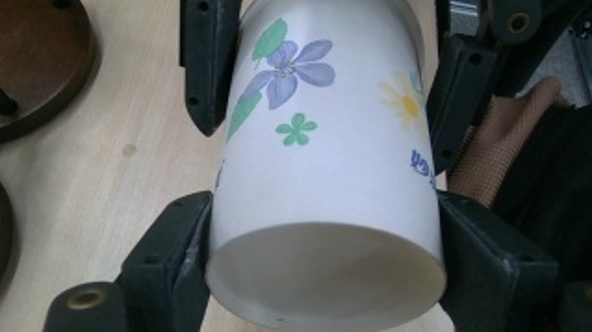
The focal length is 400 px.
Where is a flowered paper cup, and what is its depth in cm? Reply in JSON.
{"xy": [323, 268], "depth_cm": 7.5}
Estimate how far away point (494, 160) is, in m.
0.26
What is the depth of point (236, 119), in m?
0.09
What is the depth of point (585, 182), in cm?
23.3
